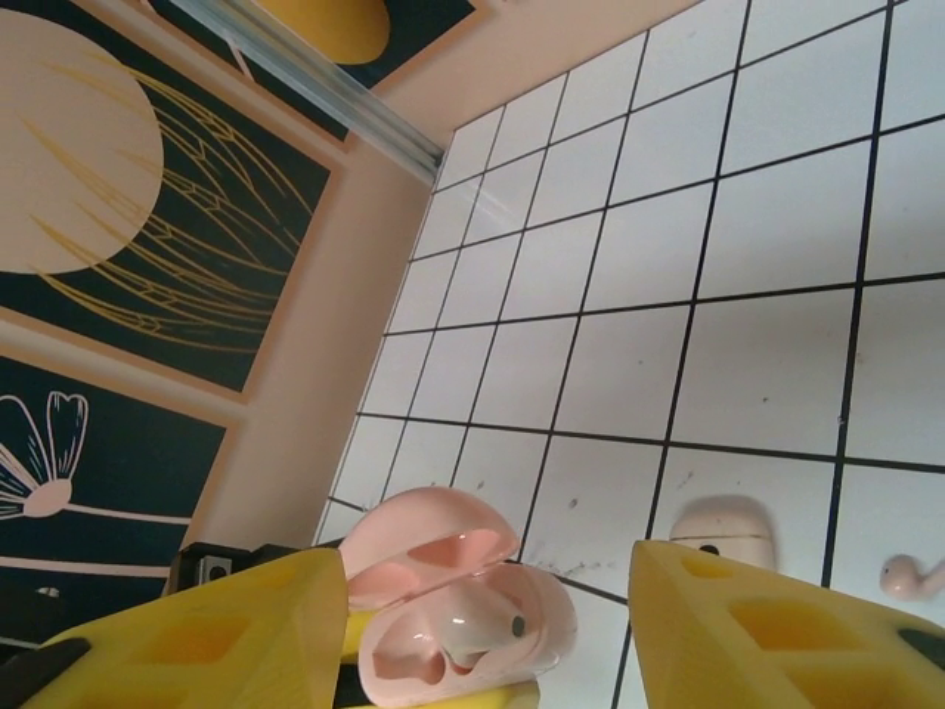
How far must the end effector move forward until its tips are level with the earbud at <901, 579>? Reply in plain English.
In the pointing direction, the distance still to close between the jaws and the earbud at <901, 579> is 11.8cm.
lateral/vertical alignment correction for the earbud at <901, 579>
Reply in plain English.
In its own frame, the gripper should go toward the earbud at <901, 579> by 18.8cm right and 12.9cm down.
